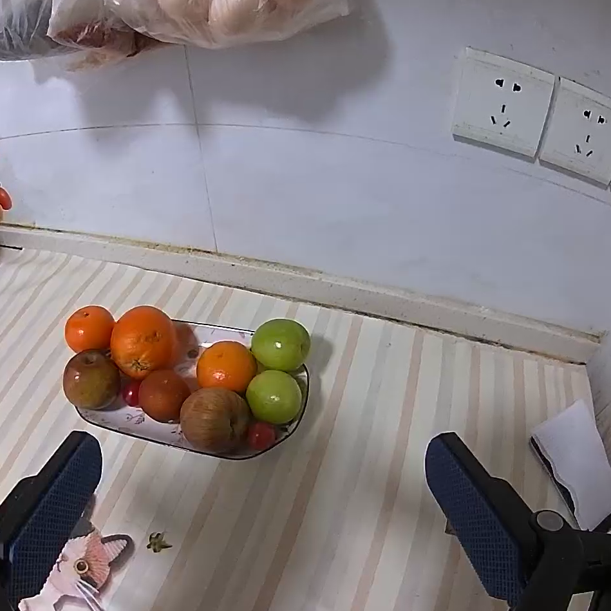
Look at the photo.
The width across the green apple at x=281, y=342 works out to 5.9 centimetres.
